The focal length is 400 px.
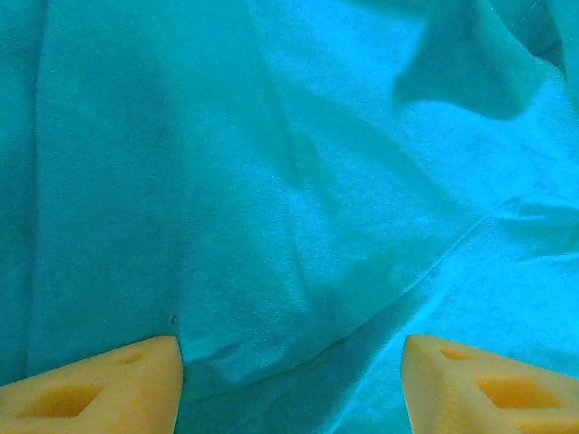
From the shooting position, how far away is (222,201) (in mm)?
95

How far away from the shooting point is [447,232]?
0.393ft

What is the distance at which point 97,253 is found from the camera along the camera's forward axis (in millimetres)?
88

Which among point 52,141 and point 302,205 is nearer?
point 52,141

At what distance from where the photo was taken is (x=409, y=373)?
90mm

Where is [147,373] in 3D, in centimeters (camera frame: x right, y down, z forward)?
(-2.7, 3.0, 7.7)

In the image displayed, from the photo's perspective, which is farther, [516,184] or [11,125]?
[516,184]

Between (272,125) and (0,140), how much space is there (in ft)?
0.191

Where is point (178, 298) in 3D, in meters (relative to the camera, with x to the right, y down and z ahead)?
(-0.026, 0.019, 0.094)

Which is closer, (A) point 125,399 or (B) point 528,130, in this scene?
(A) point 125,399

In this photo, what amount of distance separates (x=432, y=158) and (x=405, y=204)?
1.7 cm

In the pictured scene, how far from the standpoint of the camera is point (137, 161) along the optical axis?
9.1cm

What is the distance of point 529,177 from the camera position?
0.419 feet

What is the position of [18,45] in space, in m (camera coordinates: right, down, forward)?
(-0.055, -0.035, 0.080)

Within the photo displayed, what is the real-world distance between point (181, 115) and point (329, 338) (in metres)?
0.069

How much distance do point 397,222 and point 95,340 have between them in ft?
0.268

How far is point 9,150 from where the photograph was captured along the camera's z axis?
80 millimetres

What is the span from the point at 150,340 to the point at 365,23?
3.78 inches

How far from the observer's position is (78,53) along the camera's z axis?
0.084m

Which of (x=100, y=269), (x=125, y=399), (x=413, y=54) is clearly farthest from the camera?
(x=413, y=54)

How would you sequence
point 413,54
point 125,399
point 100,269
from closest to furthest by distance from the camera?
1. point 125,399
2. point 100,269
3. point 413,54

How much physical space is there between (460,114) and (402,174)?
2.7 cm

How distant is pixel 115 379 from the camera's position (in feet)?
0.236
